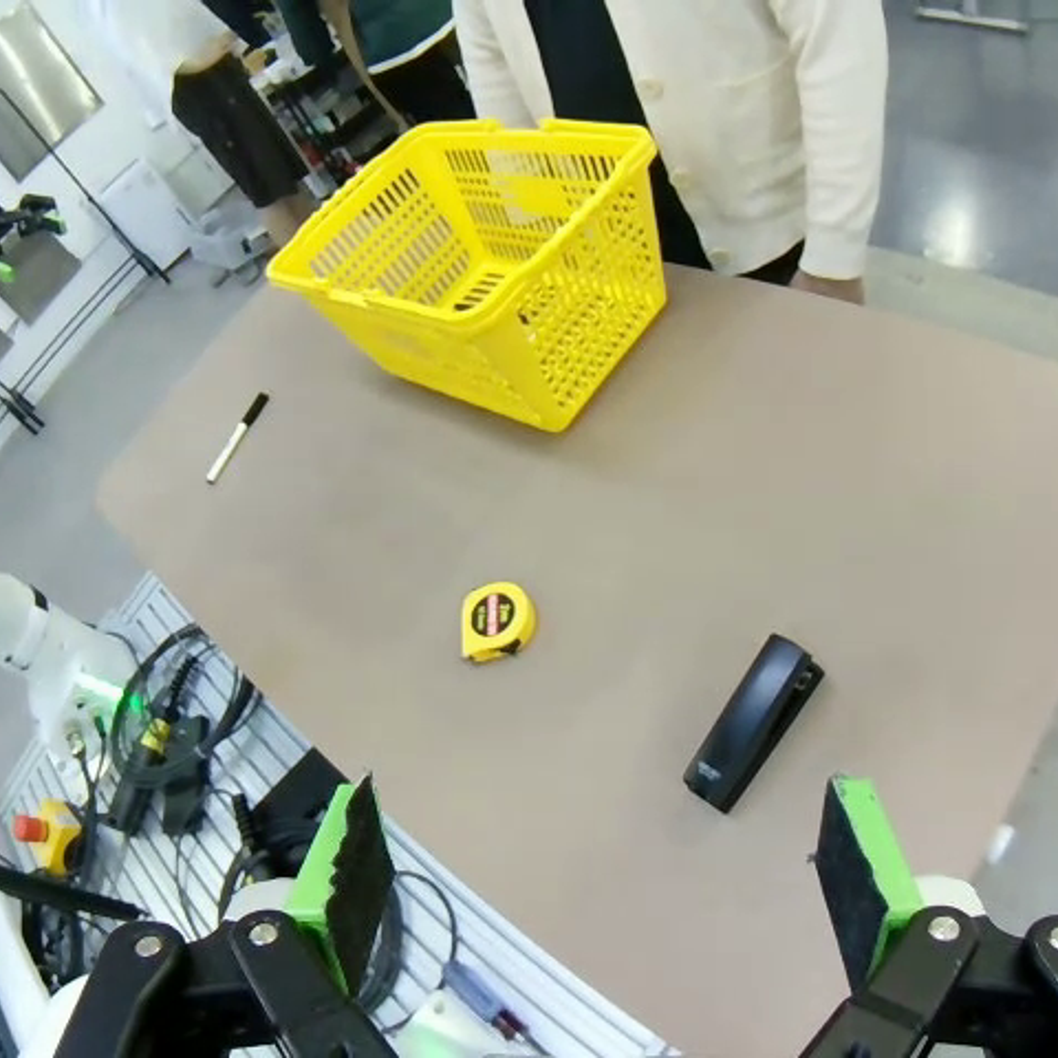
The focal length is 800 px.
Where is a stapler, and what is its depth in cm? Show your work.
Location: (752, 721)
Edge pixels: (701, 799), (801, 649)
Size in the image = √((801 - 701)² + (799 - 649)²) = 180 px
Physical size ≈ 11.4 cm
Distance = focal length × physical size / size in the image = 800 × 11.4 / 180 = 50.7 cm
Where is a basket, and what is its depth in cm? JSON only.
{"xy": [549, 331], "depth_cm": 63.5}
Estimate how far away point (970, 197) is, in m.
2.004
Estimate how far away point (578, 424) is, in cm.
73.4
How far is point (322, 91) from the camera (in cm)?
276.7
